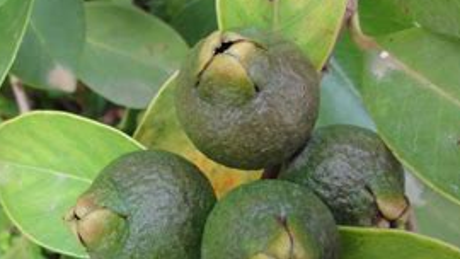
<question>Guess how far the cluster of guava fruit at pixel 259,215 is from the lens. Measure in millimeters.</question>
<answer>Its depth is about 231 mm.</answer>
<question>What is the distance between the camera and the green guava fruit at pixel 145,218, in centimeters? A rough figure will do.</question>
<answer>Somewhere near 24 cm.</answer>
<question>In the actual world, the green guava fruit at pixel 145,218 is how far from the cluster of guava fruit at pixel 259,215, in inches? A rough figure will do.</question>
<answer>Approximately 1 in.</answer>
